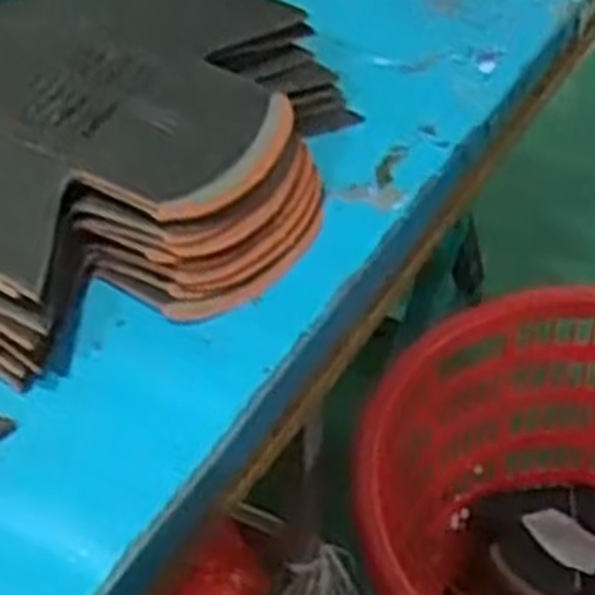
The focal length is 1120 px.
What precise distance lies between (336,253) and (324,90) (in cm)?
9.9

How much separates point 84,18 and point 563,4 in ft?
0.825

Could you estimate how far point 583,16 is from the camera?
592 millimetres

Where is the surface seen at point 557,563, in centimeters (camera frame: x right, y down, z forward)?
(26.7, 27.3, 113.3)

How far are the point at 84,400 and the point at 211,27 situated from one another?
18.8cm

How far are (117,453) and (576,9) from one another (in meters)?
0.359

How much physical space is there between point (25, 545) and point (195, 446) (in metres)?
0.063

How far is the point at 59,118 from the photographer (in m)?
0.448

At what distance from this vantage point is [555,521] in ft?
3.863

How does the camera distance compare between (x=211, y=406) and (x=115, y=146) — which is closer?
(x=211, y=406)

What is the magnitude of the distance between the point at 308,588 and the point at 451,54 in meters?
0.696

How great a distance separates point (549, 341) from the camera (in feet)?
3.545

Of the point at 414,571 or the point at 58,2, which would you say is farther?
the point at 414,571

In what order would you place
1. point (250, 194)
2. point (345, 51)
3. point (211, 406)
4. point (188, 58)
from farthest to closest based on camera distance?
1. point (345, 51)
2. point (188, 58)
3. point (250, 194)
4. point (211, 406)

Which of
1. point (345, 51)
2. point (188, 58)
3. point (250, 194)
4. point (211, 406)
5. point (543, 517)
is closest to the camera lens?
point (211, 406)

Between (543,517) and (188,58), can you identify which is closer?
(188,58)

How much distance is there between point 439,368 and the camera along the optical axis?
3.554 feet

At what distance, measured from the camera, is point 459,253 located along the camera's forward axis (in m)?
1.423

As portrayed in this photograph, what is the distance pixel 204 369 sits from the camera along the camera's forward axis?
399 mm

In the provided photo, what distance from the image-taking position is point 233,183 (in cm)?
42.4

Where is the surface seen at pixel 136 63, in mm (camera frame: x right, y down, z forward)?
(-66, -97, 469)

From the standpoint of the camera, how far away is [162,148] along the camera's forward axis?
435 millimetres

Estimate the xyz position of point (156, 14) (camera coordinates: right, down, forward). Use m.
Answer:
(-0.060, -0.121, 0.486)
